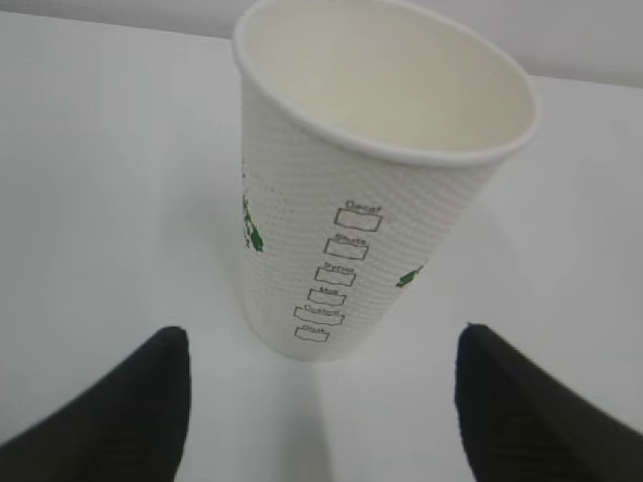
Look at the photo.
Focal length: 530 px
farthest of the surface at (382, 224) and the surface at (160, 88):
surface at (160, 88)
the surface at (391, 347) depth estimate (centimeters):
22.8
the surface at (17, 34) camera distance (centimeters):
32.1
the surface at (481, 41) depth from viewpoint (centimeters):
17.1
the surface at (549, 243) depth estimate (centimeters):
29.8
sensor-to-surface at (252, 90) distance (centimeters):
13.3
